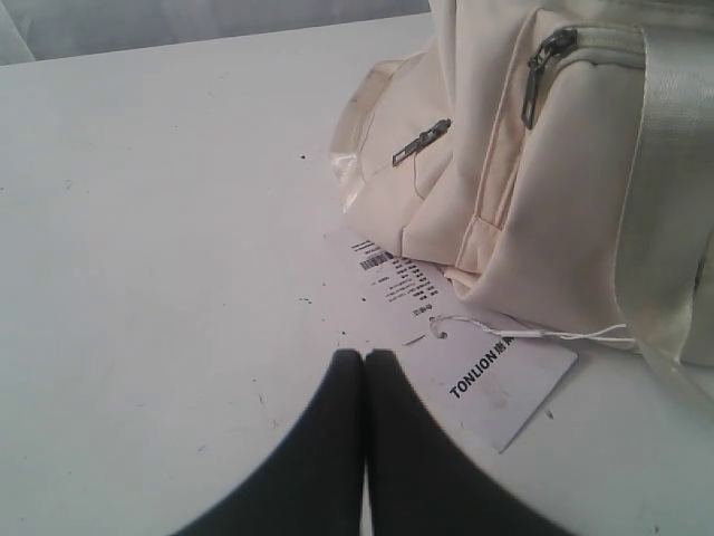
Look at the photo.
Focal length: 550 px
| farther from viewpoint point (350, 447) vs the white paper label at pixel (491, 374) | The white paper label at pixel (491, 374) |
